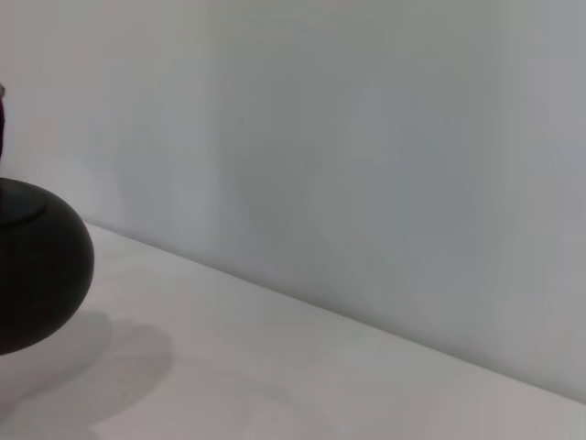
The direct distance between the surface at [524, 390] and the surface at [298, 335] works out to 165 mm.
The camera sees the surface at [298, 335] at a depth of 438 mm.
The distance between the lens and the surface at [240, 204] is 527 mm.
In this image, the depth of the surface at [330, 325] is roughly 454 mm.
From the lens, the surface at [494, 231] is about 381 mm away.
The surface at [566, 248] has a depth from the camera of 355 mm.
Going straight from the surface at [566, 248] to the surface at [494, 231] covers 45 mm.
